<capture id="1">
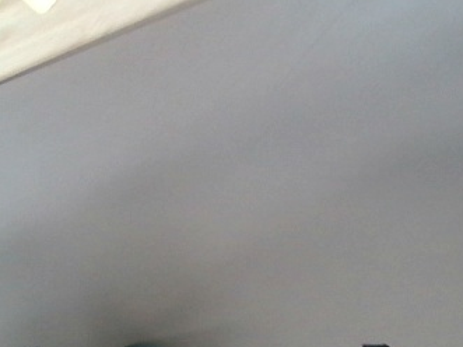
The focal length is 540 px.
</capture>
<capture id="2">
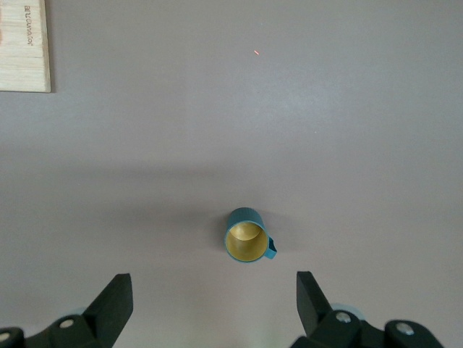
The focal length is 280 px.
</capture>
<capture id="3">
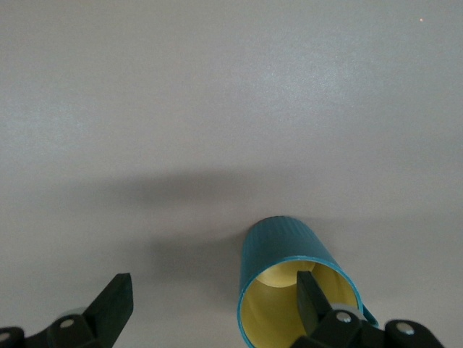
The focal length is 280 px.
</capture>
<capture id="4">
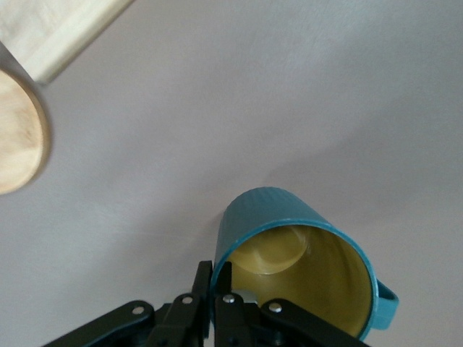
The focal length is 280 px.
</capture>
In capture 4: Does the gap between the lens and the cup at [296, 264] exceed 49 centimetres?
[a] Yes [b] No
[b]
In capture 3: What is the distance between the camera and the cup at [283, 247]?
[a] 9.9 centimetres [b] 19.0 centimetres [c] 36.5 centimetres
[b]
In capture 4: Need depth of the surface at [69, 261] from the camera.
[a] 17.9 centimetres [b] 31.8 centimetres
[b]
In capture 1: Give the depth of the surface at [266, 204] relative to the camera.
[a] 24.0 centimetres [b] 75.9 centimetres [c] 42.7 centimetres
[c]
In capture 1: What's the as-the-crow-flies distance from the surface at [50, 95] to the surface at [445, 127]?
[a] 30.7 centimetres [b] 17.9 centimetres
[a]
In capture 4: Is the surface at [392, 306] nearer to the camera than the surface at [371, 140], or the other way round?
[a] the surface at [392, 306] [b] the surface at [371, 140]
[a]
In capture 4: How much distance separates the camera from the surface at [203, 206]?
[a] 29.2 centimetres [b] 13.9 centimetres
[a]
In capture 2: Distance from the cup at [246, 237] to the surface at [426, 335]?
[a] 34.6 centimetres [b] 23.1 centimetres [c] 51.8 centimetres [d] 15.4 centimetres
[c]
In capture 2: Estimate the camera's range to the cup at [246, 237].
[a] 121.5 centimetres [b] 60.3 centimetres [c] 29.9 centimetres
[b]
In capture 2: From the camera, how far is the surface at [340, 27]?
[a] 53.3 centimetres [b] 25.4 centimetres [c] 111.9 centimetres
[a]
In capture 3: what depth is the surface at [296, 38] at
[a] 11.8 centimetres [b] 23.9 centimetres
[b]
